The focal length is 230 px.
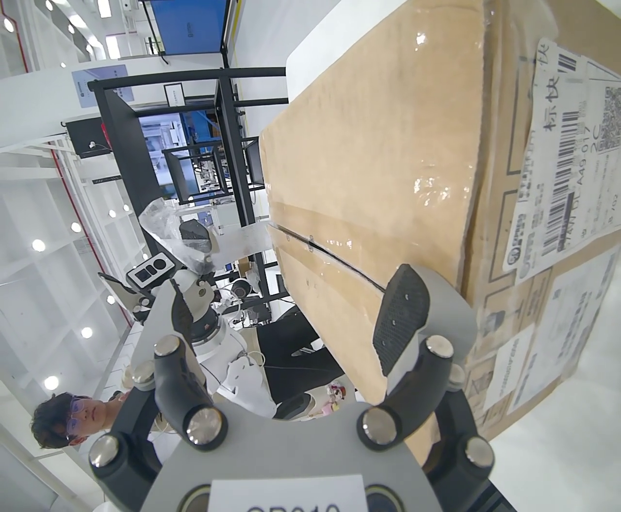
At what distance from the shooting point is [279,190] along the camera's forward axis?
264 millimetres

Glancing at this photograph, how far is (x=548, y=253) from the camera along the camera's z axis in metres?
0.093

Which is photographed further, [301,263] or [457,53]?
[301,263]

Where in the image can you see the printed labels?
(568, 160)

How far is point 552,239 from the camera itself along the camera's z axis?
91 millimetres

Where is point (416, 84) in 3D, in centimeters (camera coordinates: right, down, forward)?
(4.1, -6.0, 7.7)

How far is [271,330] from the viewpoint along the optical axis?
995 mm

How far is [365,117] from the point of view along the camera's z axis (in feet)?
0.345

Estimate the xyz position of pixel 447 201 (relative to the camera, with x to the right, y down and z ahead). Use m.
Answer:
(0.051, -0.019, 0.079)

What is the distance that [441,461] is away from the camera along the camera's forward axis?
0.202 feet

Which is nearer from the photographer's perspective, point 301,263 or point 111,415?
point 301,263

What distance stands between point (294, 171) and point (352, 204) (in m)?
0.091

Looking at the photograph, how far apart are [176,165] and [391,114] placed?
6.060 ft

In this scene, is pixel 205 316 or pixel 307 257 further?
pixel 205 316

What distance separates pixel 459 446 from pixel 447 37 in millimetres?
120

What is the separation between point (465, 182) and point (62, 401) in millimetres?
1246

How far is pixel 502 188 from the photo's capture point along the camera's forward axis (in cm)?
7.2

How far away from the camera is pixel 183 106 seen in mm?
897
